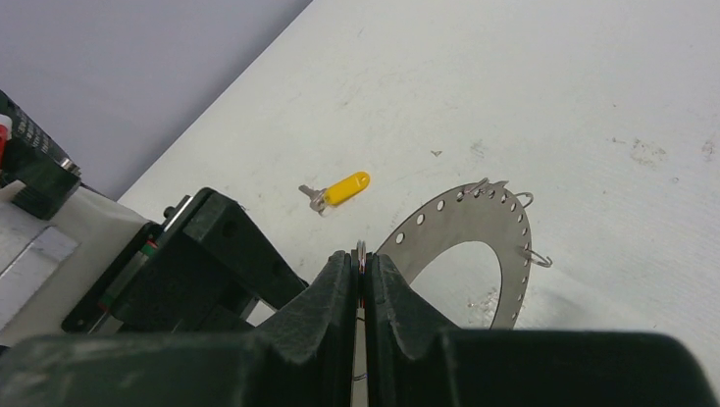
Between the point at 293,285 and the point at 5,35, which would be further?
the point at 5,35

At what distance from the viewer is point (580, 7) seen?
38.3 cm

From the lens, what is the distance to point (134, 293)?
0.534 ft

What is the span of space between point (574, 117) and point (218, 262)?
282 mm

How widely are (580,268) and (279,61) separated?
53.6 cm

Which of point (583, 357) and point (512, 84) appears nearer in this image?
point (583, 357)

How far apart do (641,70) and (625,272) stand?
0.166 m

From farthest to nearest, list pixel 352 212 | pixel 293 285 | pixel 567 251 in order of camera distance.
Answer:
pixel 352 212
pixel 567 251
pixel 293 285

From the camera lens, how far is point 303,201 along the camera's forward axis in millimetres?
441

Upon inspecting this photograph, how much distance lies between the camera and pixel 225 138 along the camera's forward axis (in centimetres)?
60.9

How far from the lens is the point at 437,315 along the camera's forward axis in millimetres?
89

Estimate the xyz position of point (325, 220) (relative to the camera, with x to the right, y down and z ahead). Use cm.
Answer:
(-3.3, 1.6, 40.9)

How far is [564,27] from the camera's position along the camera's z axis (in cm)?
38.0

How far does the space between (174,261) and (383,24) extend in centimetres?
47.0

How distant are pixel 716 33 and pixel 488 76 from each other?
0.167 m

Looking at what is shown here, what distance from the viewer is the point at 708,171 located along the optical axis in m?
0.251

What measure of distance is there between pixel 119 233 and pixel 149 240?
0.039 feet

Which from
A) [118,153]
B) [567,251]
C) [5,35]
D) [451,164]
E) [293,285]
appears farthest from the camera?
[118,153]

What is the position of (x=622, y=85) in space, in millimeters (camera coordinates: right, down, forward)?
(198, -89, 315)

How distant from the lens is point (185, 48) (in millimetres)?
663

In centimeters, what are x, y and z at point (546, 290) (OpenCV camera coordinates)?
(11.8, 5.5, 26.5)

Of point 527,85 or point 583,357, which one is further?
point 527,85

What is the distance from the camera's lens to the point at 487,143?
0.354m
